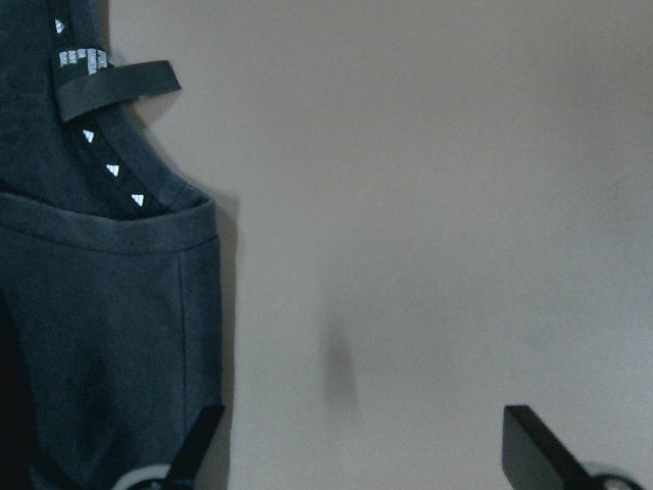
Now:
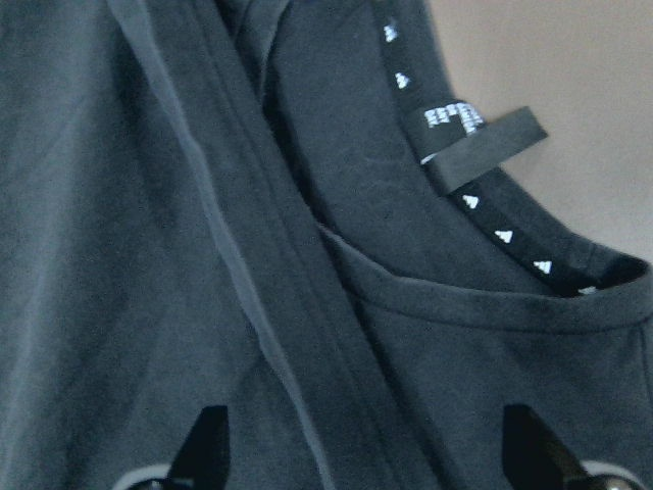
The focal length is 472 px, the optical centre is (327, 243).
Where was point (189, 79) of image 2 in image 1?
out of view
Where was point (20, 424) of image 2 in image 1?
out of view
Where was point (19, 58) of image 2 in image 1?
out of view
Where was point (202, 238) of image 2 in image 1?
out of view
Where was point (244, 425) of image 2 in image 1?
out of view
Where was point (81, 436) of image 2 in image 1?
out of view
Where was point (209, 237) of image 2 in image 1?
out of view
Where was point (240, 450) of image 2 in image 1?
out of view
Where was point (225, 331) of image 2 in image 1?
out of view
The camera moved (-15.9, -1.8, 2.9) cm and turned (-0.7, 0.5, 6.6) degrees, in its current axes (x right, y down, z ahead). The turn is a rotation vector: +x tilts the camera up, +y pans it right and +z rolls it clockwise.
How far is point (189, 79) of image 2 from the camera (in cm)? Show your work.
Same point in image 1: out of view, so can't triangulate
Depth ≈ 20.0 cm
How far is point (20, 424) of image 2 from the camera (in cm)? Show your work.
Same point in image 1: out of view, so can't triangulate
Depth ≈ 20.6 cm
